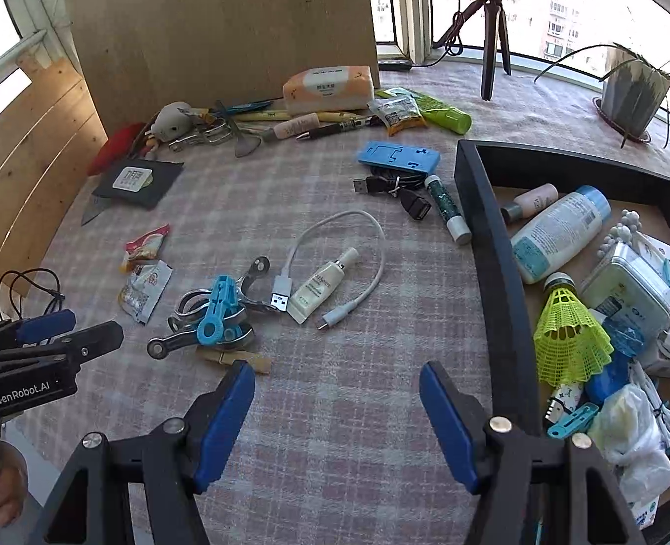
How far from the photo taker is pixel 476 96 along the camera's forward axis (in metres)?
0.35

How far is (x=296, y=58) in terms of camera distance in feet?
1.19

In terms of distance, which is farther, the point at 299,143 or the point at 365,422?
the point at 299,143

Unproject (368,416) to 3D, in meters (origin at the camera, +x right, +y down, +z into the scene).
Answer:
(0.021, 0.091, 0.177)

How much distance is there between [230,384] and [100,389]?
0.23 metres

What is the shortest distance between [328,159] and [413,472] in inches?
11.56

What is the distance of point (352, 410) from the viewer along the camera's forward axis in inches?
7.10

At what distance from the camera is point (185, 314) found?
8.69 inches

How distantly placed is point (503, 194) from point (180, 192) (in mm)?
358

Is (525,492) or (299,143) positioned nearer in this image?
(525,492)

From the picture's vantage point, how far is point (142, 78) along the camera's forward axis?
1.259ft

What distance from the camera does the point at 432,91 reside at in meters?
0.37

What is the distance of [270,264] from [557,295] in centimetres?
22.1

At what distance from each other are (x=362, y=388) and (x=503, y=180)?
22.4 cm

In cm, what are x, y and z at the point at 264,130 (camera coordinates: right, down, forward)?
(-8.7, -17.5, 34.1)

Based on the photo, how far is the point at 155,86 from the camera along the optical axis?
397 millimetres

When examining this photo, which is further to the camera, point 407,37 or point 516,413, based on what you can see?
point 407,37

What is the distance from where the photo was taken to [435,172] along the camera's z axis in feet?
0.91

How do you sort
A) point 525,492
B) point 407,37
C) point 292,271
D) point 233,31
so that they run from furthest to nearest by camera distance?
point 407,37
point 233,31
point 292,271
point 525,492

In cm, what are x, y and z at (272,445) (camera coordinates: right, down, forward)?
(-4.1, 11.3, 17.5)

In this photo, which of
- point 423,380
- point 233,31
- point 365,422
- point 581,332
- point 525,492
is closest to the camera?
point 525,492

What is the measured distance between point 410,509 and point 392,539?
0.079ft

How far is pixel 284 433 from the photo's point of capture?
178 mm
